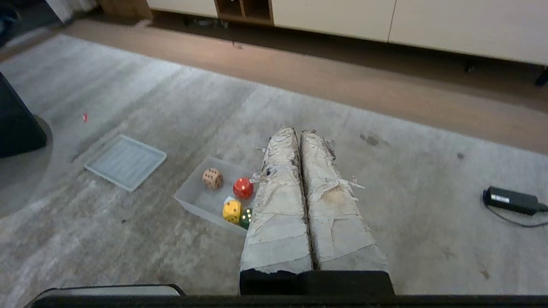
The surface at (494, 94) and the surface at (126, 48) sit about 1907 millimetres from each other.
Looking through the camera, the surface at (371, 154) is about 948 millimetres away.
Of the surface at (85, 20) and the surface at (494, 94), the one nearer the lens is the surface at (494, 94).
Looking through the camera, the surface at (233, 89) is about 1289 millimetres away.
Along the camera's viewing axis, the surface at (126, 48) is 1685 millimetres out.
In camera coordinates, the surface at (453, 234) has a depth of 737 millimetres.
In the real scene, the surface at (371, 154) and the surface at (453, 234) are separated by 335 millimetres, point to point.
